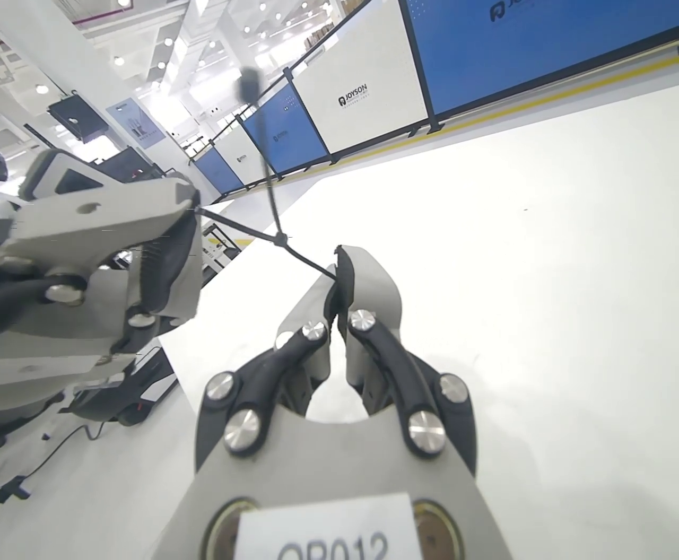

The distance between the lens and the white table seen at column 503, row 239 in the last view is 24.7 centimeters.
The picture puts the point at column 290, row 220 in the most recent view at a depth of 55.9 centimeters.
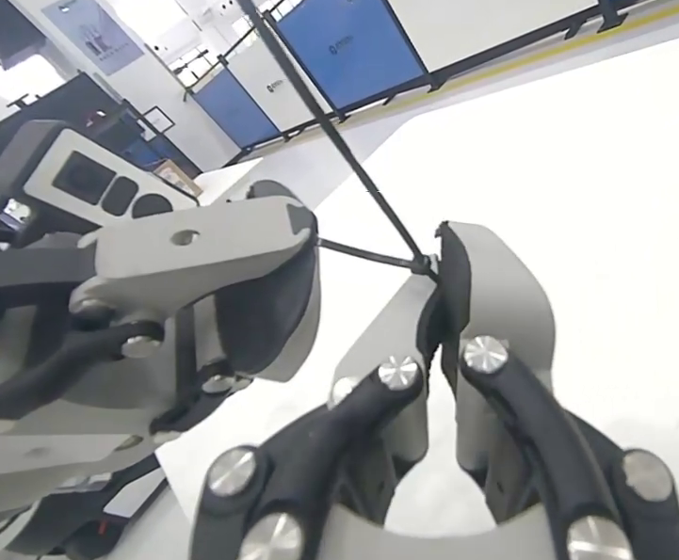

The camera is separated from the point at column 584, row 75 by 40.2 centimeters.
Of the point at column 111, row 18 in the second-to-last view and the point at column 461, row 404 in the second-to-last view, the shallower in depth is the point at column 461, row 404 in the second-to-last view.
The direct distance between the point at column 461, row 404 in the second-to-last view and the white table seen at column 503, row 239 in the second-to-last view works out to 23.0 centimeters.
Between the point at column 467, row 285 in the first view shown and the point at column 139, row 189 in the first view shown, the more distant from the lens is the point at column 467, row 285 in the first view shown.
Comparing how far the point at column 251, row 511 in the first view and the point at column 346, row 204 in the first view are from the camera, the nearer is the point at column 251, row 511 in the first view.
